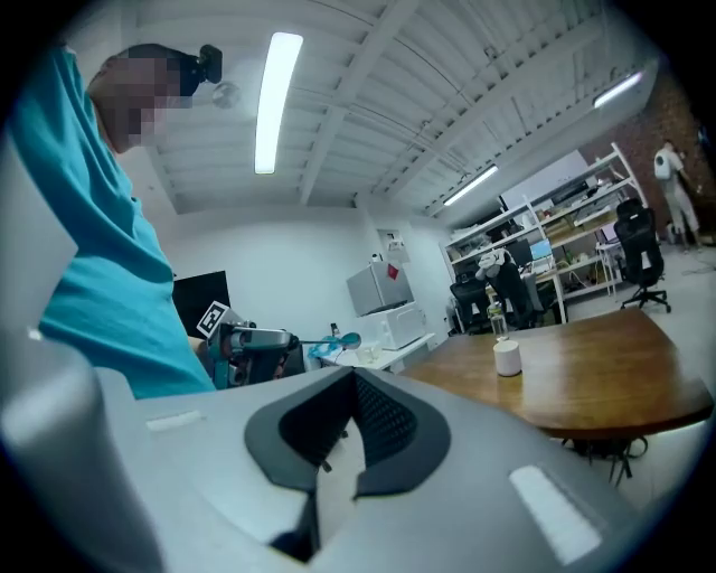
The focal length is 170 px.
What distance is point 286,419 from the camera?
0.054 meters

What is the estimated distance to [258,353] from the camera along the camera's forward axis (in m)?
0.284

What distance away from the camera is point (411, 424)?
0.054 metres

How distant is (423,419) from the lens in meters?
0.051
